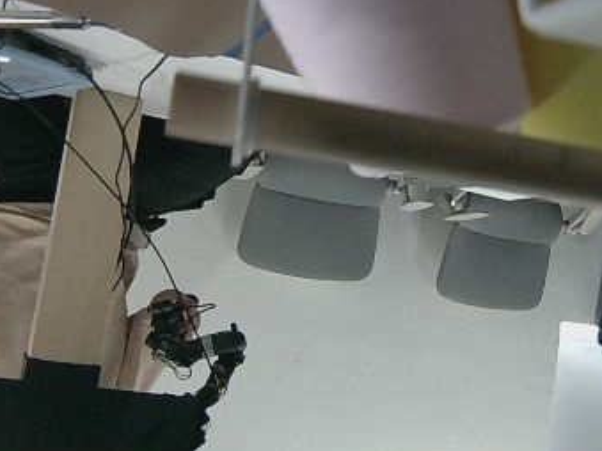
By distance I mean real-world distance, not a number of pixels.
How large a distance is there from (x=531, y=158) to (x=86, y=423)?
1.140m

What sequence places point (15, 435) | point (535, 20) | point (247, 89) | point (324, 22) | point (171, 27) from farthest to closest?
point (15, 435), point (171, 27), point (324, 22), point (247, 89), point (535, 20)

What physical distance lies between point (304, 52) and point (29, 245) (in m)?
1.494

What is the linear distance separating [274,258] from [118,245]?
1.325 metres

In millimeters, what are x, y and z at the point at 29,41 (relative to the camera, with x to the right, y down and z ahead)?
(-330, -224, 1033)

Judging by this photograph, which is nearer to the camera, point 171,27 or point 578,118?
point 578,118

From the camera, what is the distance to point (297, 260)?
259.8 centimetres

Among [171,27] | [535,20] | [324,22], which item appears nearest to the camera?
[535,20]

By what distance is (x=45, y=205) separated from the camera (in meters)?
1.626

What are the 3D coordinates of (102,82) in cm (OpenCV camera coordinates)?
(-28.3, -20.4, 120.5)

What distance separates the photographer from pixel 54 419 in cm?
120.3

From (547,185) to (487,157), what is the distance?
1.6 cm

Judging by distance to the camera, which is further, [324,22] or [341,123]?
[324,22]

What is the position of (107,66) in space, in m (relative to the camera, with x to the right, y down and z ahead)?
(-0.257, -0.212, 1.125)

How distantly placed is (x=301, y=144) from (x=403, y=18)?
2.43 inches

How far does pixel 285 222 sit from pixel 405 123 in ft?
8.009

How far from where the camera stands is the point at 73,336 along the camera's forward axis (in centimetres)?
124.1

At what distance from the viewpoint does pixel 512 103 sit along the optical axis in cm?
23.2

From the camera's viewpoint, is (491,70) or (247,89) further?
(491,70)

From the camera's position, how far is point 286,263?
258.8 centimetres

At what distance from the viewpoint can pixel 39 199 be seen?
63.46 inches

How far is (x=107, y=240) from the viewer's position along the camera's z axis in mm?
1266

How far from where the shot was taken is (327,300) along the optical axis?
9.473 ft
